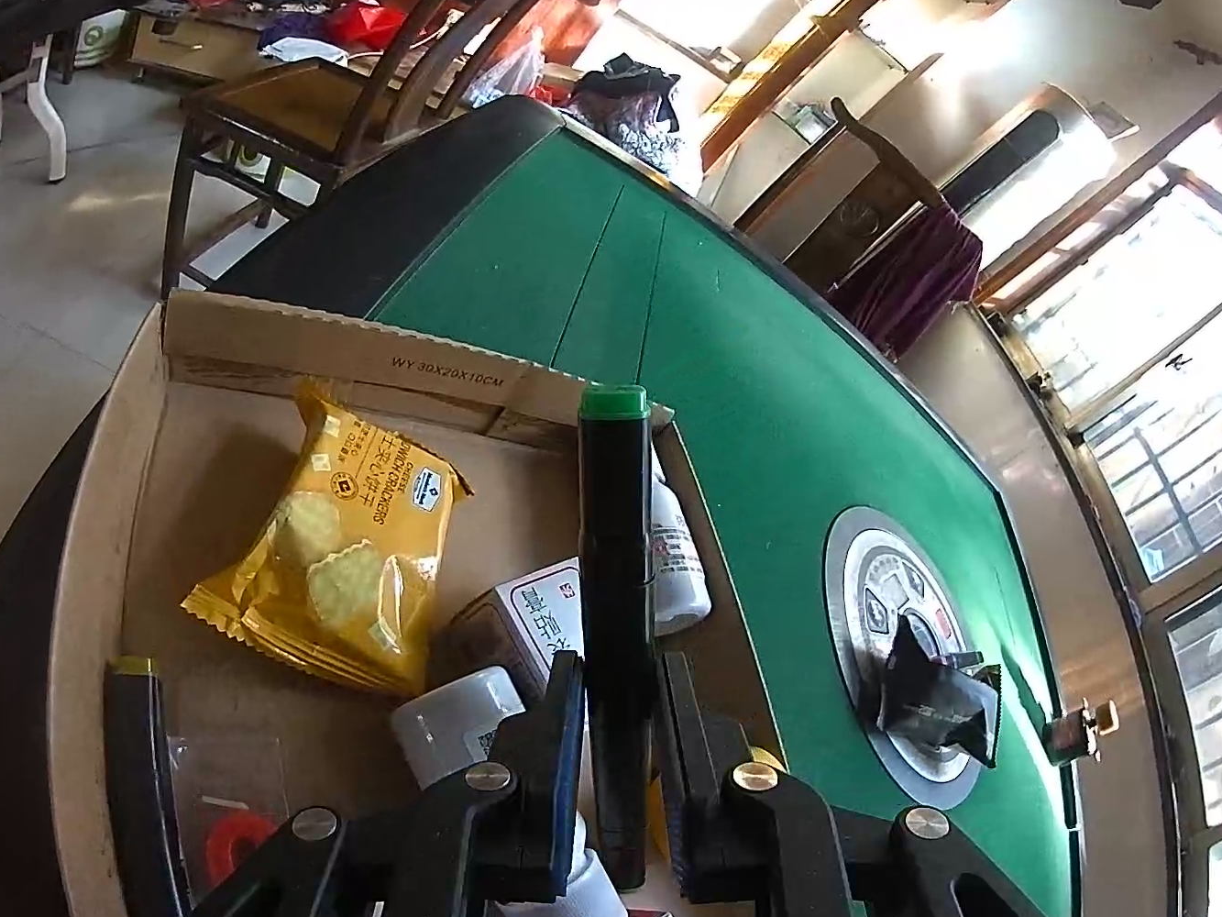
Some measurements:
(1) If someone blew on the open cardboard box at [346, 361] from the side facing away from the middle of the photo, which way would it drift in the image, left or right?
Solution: right
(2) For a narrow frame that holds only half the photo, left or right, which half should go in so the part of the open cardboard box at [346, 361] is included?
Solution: left
